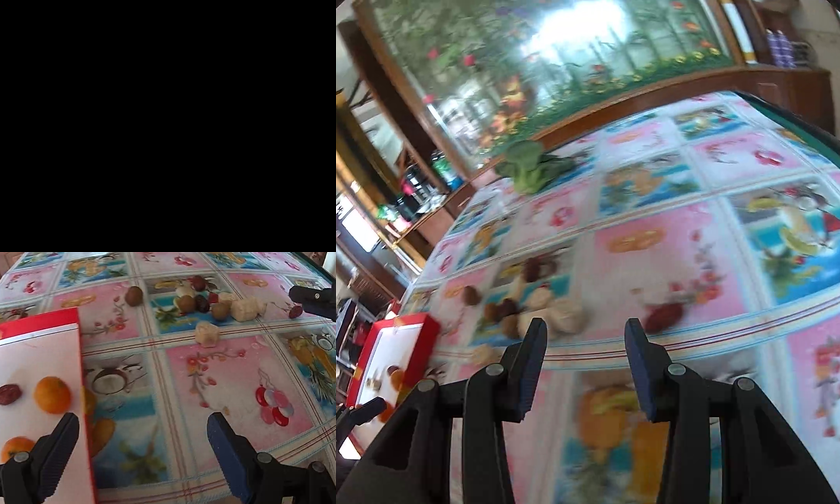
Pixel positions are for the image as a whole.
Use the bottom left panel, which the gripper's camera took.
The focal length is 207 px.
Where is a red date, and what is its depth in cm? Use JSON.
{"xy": [7, 395], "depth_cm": 16.0}
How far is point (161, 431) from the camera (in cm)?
15.5
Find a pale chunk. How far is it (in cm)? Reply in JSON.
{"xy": [207, 335], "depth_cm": 19.7}
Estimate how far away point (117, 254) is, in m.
0.38
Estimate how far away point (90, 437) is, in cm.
15.4
